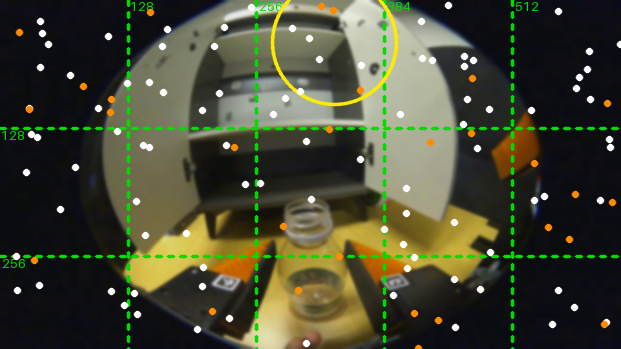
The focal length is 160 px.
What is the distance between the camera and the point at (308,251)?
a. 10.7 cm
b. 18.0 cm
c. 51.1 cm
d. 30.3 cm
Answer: a
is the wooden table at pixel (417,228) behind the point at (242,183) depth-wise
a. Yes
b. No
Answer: b
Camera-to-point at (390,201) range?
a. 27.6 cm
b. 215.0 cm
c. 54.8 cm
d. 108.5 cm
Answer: c
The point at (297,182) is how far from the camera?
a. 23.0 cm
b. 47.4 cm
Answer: b
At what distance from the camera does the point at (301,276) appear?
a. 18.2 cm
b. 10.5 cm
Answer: b
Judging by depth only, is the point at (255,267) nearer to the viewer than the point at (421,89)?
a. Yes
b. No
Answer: a
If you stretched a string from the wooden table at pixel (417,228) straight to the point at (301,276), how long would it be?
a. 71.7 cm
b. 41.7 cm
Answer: b
